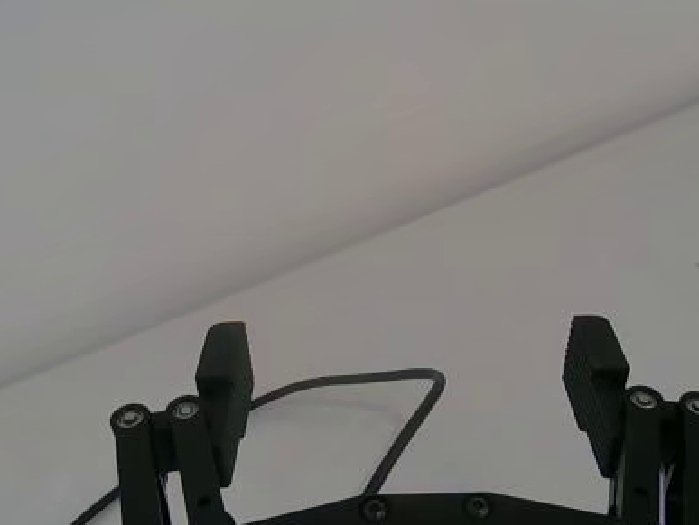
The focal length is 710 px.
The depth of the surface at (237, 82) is 479 mm.
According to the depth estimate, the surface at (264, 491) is 392 mm from the camera.
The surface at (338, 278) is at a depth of 538 mm.
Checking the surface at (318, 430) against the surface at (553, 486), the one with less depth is the surface at (553, 486).
